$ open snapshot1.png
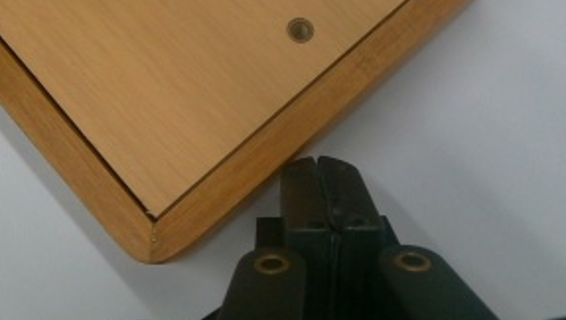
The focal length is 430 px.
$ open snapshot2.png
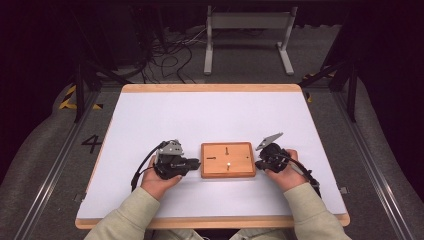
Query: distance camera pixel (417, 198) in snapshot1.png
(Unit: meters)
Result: 0.118
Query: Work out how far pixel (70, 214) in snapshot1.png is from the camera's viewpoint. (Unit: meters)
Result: 0.113
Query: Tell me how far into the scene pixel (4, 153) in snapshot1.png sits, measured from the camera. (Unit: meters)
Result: 0.116
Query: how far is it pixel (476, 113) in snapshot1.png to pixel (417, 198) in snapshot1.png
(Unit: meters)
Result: 0.031
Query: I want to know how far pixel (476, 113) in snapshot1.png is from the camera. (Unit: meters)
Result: 0.123
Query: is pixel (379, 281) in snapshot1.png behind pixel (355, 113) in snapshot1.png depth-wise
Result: no
